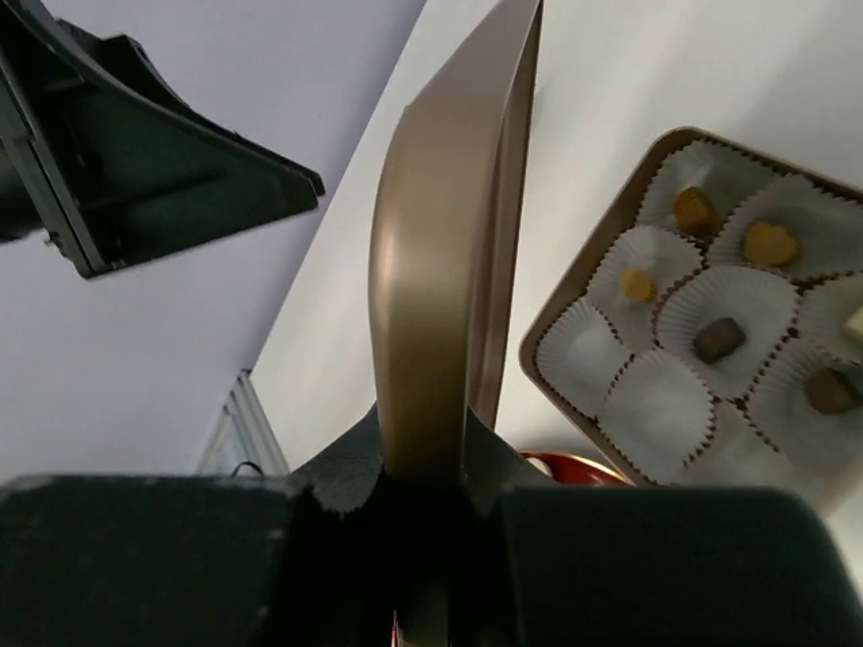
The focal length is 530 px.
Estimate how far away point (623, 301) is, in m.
0.367
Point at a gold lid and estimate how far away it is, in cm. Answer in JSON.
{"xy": [448, 209], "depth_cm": 6.4}
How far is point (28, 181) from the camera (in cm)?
17.1
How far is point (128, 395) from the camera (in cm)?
75.2
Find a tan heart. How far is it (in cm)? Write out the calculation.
Position in the image: (769, 245)
Endpoints: (771, 224), (771, 266)
Span in pixels = 266 − 224 = 42 px
Actual span ≈ 2.4 cm
Distance from the camera = focal length × actual span ÷ span in pixels = 530 × 2.4 ÷ 42 = 30.3 cm
